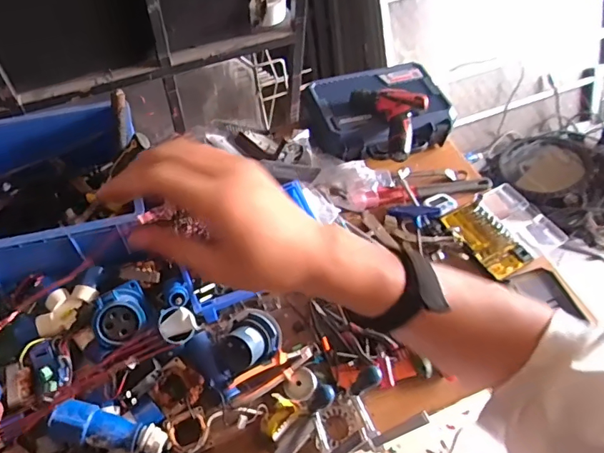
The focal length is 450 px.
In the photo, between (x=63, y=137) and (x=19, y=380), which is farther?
(x=63, y=137)

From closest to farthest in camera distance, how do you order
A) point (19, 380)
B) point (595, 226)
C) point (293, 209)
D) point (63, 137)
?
point (293, 209)
point (19, 380)
point (63, 137)
point (595, 226)

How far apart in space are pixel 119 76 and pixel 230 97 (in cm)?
56.0

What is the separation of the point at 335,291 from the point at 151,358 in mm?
630

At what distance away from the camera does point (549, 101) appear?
2.50 metres

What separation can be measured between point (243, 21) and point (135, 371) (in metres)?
0.91

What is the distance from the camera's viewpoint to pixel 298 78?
1.37 metres

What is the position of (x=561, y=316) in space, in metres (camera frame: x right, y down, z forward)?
(0.199, 0.070, 0.372)

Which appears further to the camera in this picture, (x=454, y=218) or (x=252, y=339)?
(x=454, y=218)

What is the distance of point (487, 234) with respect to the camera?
111.1 centimetres

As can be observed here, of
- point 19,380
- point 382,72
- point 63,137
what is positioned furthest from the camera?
point 382,72

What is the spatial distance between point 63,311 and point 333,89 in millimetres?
844

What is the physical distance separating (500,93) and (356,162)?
1.56m

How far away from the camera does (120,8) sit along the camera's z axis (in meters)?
0.99

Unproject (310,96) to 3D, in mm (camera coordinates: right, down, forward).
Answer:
(20, -350, 1237)

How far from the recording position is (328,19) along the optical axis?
219.0 centimetres

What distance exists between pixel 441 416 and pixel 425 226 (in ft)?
2.65

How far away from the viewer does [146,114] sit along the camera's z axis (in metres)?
1.17

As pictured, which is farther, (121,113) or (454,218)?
(454,218)

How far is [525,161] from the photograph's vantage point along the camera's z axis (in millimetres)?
2514

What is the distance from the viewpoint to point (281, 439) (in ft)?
2.53

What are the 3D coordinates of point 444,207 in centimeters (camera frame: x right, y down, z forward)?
(34.9, -4.7, 116.5)

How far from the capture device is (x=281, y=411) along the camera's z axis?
80.3 centimetres
